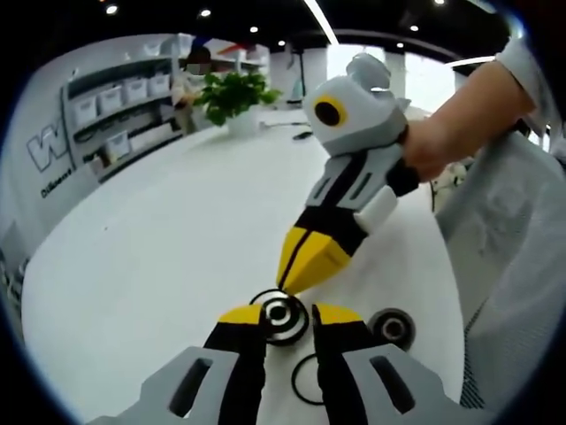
[request] Tell which is farther away: the point at (175,203) or the small metal wheel at pixel (279,312). Not visible? Then just say 'skip'.
[reply] the point at (175,203)
